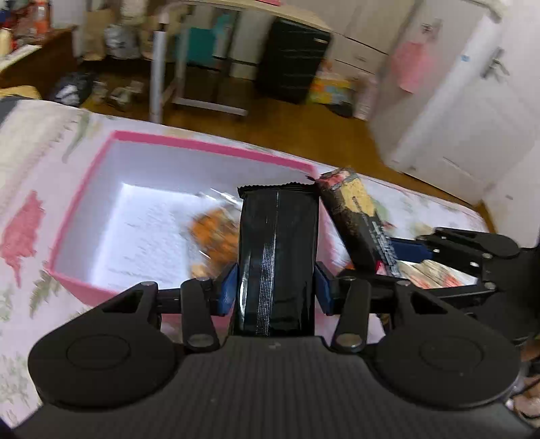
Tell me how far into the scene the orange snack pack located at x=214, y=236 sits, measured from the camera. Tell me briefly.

313 mm or so.

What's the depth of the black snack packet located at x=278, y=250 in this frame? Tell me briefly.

125 mm or so.

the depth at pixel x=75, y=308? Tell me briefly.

Approximately 229 mm.

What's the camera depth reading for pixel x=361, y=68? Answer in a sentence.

The depth is 1511 mm.

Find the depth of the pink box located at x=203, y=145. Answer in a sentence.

I'd estimate 310 mm.

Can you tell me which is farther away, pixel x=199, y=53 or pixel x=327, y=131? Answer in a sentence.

Pixel x=327, y=131 is more distant.

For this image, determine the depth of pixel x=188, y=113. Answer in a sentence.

It's 1177 mm away.

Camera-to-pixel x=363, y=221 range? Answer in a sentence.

It's about 160 mm away.

